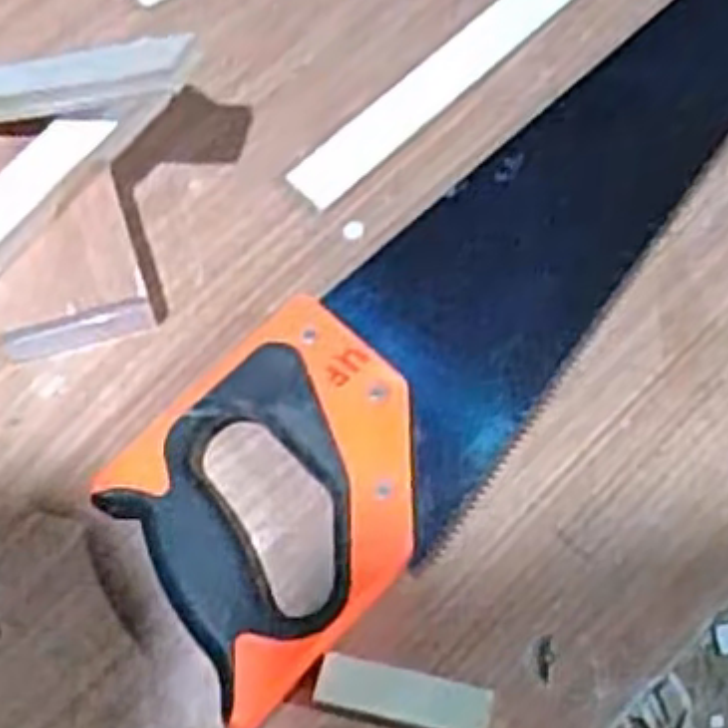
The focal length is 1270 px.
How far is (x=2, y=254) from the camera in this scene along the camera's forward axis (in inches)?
20.87

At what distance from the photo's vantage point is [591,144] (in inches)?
22.58

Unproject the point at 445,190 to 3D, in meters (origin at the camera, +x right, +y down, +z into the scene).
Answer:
(0.036, -0.076, 0.566)

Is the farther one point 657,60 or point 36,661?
point 657,60

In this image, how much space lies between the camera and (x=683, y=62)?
0.593 metres

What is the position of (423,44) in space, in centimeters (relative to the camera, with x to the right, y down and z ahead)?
(2.8, -15.0, 60.6)

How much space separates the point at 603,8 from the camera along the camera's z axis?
0.607 m

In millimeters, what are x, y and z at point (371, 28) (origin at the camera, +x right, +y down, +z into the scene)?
(4, -160, 617)

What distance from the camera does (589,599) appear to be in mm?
491

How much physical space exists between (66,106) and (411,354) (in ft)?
0.571

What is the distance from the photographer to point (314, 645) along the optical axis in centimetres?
47.5

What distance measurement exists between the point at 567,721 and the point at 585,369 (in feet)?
0.480

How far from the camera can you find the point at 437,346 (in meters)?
0.538

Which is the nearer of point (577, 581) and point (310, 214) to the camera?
point (577, 581)

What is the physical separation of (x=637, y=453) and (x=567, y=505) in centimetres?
3.8

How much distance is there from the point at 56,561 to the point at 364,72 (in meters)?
0.266

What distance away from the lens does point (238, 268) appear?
1.851ft

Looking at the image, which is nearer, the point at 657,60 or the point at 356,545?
the point at 356,545

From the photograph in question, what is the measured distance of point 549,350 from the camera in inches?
21.11

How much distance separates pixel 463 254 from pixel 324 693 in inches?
7.82
